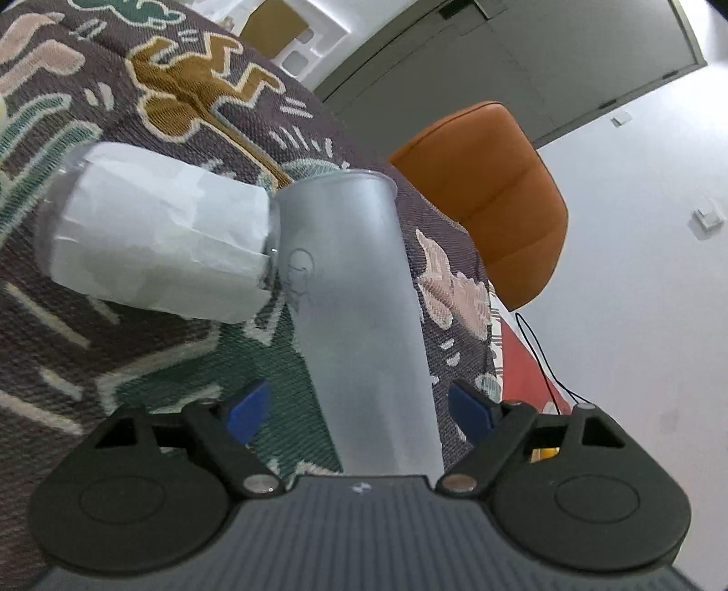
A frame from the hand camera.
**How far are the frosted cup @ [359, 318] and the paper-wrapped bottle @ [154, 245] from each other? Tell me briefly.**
Looks like 10 cm.

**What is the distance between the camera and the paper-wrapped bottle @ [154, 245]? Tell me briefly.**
It's about 10 cm away.

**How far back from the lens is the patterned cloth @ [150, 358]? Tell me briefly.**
It's 13 cm away.

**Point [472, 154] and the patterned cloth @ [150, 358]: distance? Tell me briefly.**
approx 58 cm

